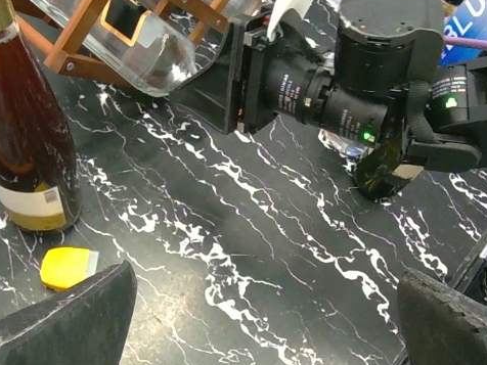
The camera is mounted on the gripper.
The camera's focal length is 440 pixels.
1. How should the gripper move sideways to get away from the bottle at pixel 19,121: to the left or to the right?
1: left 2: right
2
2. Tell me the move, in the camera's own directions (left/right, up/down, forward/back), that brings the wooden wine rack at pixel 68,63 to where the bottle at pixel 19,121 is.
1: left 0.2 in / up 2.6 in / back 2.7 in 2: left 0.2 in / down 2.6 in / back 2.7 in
2
